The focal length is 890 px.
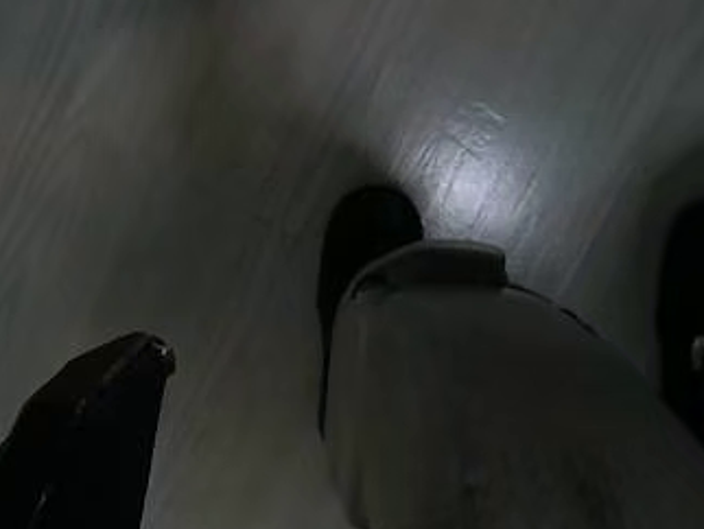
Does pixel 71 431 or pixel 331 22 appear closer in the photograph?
pixel 71 431

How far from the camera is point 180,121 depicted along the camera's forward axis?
61.8 centimetres

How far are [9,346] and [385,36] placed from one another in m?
0.35

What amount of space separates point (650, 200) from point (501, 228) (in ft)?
0.35

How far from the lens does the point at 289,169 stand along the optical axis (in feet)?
2.05

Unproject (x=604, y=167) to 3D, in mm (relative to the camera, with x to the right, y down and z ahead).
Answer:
(178, -68, 625)

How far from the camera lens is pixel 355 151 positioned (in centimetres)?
62.3

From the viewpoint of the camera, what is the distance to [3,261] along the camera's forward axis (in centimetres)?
63.9

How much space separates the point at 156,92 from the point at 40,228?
127 mm

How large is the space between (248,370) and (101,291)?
4.69 inches

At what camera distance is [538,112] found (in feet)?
2.02

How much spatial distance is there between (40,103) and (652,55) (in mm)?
421

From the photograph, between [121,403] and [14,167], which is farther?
[14,167]

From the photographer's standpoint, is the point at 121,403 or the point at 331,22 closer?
the point at 121,403

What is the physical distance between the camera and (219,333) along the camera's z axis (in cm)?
65.1

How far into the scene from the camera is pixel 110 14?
606mm

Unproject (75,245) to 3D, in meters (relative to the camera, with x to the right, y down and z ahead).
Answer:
(-0.195, -0.013, 0.637)

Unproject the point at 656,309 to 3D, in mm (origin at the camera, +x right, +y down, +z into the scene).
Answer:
(221, 33, 643)

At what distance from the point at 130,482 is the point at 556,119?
1.836ft

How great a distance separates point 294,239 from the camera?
0.64 m

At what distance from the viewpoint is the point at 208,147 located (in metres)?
0.62
